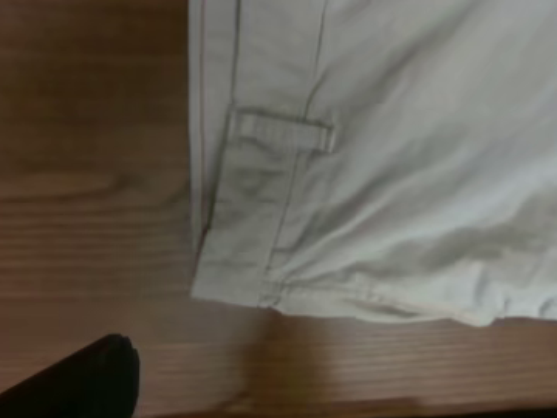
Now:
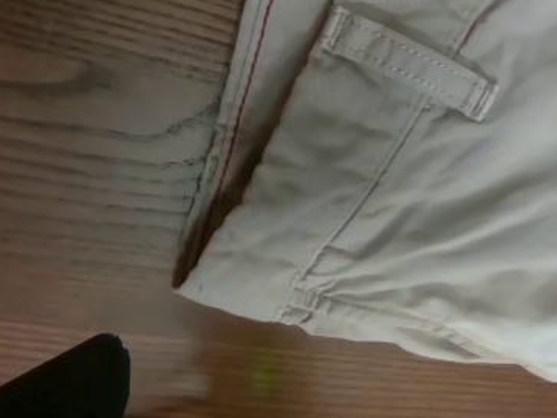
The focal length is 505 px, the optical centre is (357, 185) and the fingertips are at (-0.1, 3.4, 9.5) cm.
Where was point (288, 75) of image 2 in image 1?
[218, 153]
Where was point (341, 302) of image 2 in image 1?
[295, 285]
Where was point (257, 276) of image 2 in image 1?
[234, 273]
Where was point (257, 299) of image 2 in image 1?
[238, 290]
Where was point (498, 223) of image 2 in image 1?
[369, 210]
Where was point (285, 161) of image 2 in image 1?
[228, 199]
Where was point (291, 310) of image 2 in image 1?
[264, 296]
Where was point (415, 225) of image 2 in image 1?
[320, 223]
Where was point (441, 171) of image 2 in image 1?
[325, 187]
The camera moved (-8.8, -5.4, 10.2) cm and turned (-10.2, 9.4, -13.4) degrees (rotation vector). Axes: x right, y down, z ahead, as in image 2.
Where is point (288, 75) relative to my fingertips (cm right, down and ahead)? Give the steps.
In image 1: (218, 153)
Lens distortion: small
With the camera's turn undone = (218, 153) rotated by (10.2, -9.4, 13.4) degrees = (141, 11)
Disparity in x = 141 − 288 = -147 px
Pixels from centre = 141 − 357 = -216 px
Depth = (focal length × move right − pixels from centre × move ahead) ÷ disparity = (505 × (-8.8) − (-216) × 10.2) ÷ (-147) = (-4444 − (-2203.2)) ÷ (-147) = -2240.8 ÷ (-147) = 15.2 cm
Right of the camera = (x − centre x) × depth ÷ focal length = (288 − 357) × 15.2 ÷ 505 = -2.1 cm
Down from the camera = (y − centre y) × depth ÷ focal length = (75 − 185) × 15.2 ÷ 505 = -3.3 cm
Offset = (right, down, depth) − fingertips = (-2.1, -3.3, 15.2) − (-0.1, 3.4, 9.5) = (-2.0, -6.7, 5.7) cm
Is that point where the fingertips would close? no
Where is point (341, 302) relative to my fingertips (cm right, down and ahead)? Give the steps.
In image 1: (295, 285)
Lens distortion: small
With the camera's turn undone = (295, 285) rotated by (10.2, -9.4, 13.4) degrees = (199, 169)
Disparity in x = 199 − 341 = -142 px
Pixels from centre = 199 − 357 = -158 px
Depth = (focal length × move right − pixels from centre × move ahead) ÷ disparity = (505 × (-8.8) − (-158) × 10.2) ÷ (-142) = (-4444 − (-1611.6)) ÷ (-142) = -2832.4 ÷ (-142) = 19.9 cm
Right of the camera = (x − centre x) × depth ÷ focal length = (341 − 357) × 19.9 ÷ 505 = -0.6 cm
Down from the camera = (y − centre y) × depth ÷ focal length = (302 − 185) × 19.9 ÷ 505 = 4.6 cm
Offset = (right, down, depth) − fingertips = (-0.6, 4.6, 19.9) − (-0.1, 3.4, 9.5) = (-0.5, 1.2, 10.4) cm
Is that point where the fingertips would close? no
